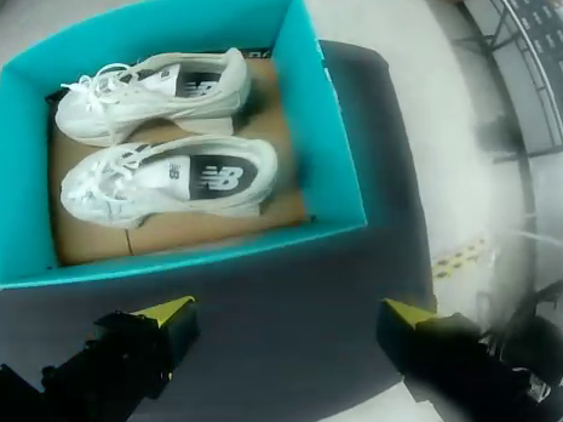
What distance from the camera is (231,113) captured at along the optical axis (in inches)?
11.68

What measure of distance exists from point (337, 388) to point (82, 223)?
49.3 centimetres

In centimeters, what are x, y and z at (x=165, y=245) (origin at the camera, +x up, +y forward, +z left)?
(-4.6, 31.7, 15.6)

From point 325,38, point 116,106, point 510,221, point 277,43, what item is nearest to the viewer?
point 116,106

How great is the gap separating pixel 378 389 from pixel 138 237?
0.506 meters

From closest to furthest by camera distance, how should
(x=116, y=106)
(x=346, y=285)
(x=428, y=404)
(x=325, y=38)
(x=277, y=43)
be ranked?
(x=116, y=106) < (x=277, y=43) < (x=346, y=285) < (x=325, y=38) < (x=428, y=404)

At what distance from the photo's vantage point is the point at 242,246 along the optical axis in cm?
21.4

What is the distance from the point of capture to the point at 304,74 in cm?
25.8

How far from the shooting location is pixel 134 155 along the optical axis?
228 millimetres

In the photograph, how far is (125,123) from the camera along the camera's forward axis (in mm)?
257

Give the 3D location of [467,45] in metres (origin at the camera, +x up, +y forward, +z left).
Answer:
(1.578, 1.555, -1.755)

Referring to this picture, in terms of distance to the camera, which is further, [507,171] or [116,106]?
[507,171]

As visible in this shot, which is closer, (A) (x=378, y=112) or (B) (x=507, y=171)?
(A) (x=378, y=112)

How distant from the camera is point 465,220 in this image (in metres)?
1.430

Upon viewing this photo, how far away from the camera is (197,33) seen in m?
0.264

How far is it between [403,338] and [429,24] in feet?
8.031

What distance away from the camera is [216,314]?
0.335 m

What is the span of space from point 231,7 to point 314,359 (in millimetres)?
514

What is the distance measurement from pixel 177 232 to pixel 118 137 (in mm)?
157

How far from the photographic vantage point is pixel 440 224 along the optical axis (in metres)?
1.371

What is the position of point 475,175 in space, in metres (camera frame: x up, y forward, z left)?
(0.261, 1.471, -1.418)

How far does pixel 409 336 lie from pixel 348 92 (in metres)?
0.407

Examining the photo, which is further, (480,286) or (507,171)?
(507,171)
